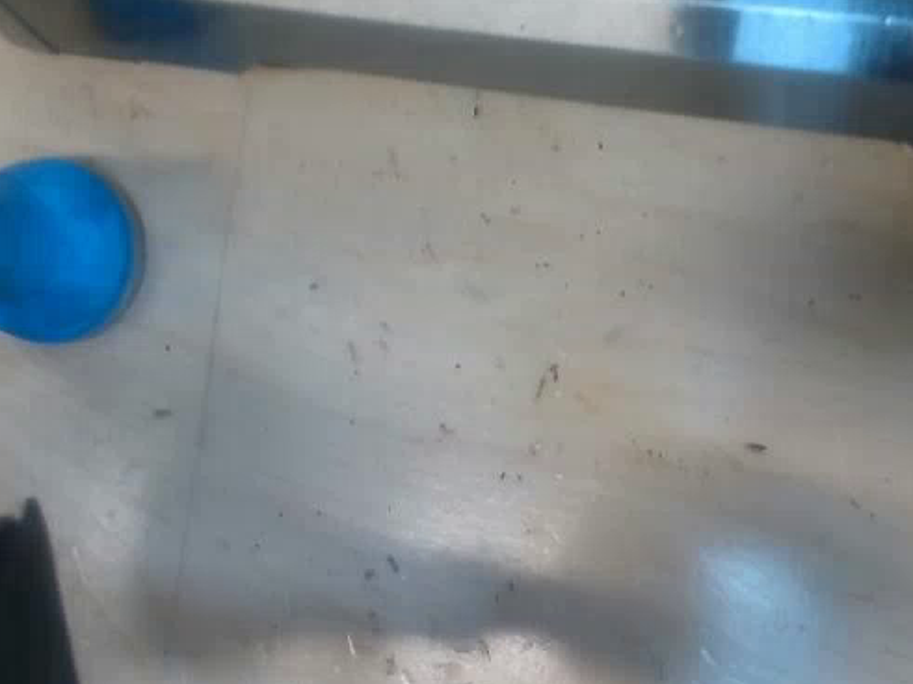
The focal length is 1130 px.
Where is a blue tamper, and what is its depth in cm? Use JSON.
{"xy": [49, 248], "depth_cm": 29.1}
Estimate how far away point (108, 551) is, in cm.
31.5
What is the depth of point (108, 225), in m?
0.302
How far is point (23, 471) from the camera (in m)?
0.323
